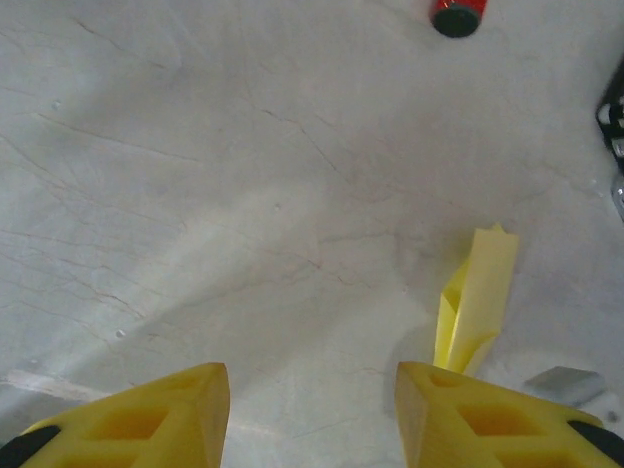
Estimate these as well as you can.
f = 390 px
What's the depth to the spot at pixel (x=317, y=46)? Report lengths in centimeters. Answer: around 27.6cm
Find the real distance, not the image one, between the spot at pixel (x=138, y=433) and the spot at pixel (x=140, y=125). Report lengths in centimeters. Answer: around 19.0cm
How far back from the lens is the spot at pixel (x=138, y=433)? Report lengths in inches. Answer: around 2.9in
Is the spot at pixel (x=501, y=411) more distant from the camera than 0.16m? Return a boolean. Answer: false
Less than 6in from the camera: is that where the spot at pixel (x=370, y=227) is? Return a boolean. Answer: false
